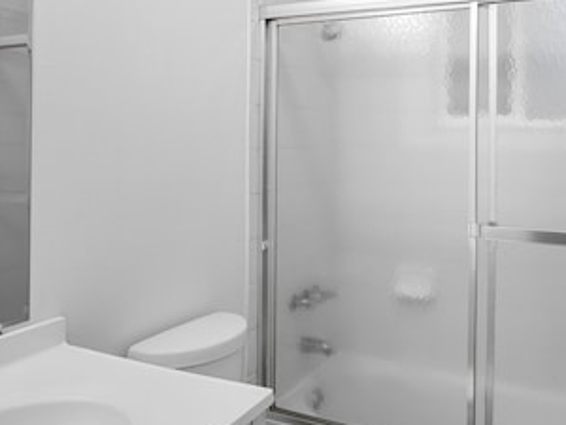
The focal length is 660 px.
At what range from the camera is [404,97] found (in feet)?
7.34

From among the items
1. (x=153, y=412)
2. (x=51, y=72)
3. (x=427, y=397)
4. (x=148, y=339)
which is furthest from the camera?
(x=427, y=397)

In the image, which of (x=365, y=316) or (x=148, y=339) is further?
(x=365, y=316)

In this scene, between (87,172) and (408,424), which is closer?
(87,172)

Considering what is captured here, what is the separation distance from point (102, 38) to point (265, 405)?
98cm

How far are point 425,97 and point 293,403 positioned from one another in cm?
121

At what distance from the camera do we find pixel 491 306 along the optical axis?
2.18m

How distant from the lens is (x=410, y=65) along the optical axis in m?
2.22

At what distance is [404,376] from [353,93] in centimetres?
98

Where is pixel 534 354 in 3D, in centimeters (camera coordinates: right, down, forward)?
(76, 42, 215)

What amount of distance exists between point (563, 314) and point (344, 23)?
1.16m

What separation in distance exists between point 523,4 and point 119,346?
1545mm

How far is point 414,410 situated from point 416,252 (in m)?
0.53

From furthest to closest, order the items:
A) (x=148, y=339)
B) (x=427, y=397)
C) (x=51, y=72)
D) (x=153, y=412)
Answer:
1. (x=427, y=397)
2. (x=148, y=339)
3. (x=51, y=72)
4. (x=153, y=412)

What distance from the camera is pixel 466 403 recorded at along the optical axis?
2.25 meters

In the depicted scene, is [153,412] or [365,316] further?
[365,316]

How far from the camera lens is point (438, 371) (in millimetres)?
2291

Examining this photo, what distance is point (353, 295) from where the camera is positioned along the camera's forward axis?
2.41 m

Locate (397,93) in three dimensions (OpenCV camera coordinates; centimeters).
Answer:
(38, -41, 225)

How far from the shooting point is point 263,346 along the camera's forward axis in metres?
2.57

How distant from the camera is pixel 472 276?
2.19 metres

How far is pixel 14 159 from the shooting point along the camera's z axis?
4.71ft

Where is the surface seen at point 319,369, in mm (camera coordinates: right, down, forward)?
(126, 556, 2500)
